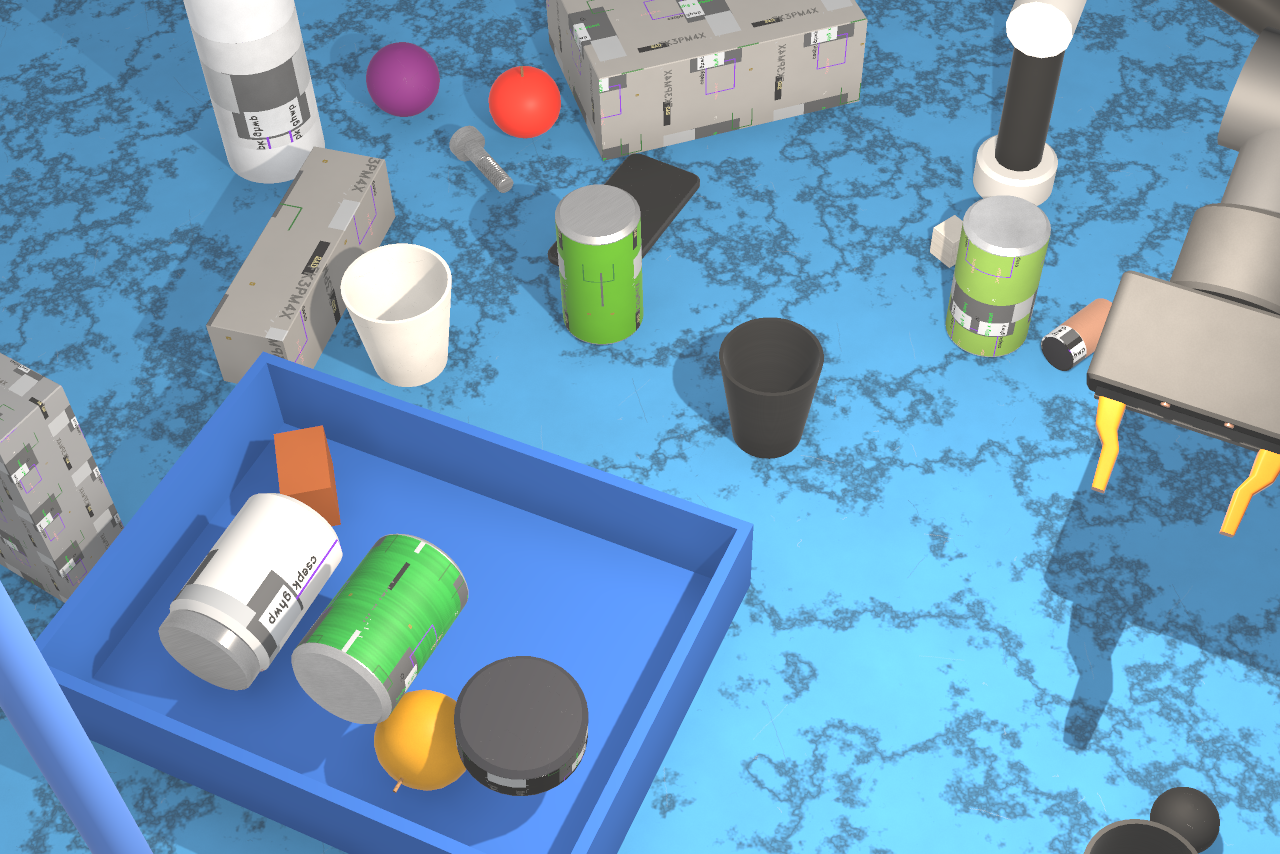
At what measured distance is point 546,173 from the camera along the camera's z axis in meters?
1.516

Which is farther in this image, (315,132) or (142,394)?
(315,132)

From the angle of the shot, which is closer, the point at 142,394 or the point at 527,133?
the point at 142,394

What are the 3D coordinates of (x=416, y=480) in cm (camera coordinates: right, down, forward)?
(-17.0, 4.1, 129.8)

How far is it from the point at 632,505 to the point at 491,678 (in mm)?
185

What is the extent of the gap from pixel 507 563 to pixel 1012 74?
0.576m

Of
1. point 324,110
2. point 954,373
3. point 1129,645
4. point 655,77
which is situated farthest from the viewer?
point 324,110

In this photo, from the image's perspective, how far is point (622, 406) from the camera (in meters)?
1.344

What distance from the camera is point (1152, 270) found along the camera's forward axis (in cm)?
142.5

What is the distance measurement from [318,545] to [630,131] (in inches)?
20.33

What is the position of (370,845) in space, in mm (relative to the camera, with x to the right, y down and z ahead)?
(-171, 266, 1080)

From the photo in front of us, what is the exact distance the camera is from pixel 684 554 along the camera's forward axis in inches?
48.34

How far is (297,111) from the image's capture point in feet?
4.831

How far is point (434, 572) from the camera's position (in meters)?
1.119

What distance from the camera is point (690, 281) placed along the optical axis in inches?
56.23

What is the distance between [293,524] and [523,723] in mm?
233

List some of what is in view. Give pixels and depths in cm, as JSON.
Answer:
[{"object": "ball", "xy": [1188, 815], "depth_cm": 107.0}, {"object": "battery", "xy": [1076, 336], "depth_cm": 133.7}]

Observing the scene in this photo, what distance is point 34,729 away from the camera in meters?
0.824
